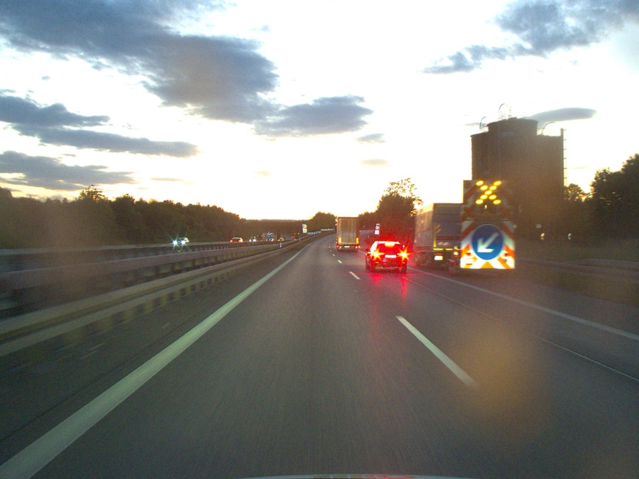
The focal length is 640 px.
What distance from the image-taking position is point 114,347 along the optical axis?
925 centimetres

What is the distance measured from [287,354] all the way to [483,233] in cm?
2011

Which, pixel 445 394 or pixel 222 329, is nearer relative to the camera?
pixel 445 394

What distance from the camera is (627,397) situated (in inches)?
248

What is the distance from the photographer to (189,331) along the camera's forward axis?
10.6 m

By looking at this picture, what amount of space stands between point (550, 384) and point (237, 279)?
18916mm

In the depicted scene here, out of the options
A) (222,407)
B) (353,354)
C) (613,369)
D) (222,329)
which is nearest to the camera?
(222,407)

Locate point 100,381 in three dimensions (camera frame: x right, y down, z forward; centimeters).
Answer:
(-239, 147, 707)

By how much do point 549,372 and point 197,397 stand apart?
4054mm

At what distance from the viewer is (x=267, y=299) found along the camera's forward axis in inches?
643

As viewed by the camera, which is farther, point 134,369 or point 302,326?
point 302,326

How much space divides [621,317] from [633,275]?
4.85m

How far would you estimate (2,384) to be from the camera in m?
5.99

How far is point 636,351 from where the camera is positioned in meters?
9.02

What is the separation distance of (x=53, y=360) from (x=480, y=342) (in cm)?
602

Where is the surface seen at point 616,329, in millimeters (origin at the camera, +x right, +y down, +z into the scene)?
(5208, 1515, 11248)

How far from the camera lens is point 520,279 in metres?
25.2

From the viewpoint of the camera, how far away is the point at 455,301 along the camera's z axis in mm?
16355

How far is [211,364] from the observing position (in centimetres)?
799

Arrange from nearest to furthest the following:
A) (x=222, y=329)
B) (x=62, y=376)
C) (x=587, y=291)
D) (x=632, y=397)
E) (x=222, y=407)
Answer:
(x=222, y=407)
(x=632, y=397)
(x=62, y=376)
(x=222, y=329)
(x=587, y=291)

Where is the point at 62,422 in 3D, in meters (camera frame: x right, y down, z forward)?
(-2.17, 1.47, 5.48)

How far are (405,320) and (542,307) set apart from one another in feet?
14.5

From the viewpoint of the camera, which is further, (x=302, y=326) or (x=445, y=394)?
(x=302, y=326)
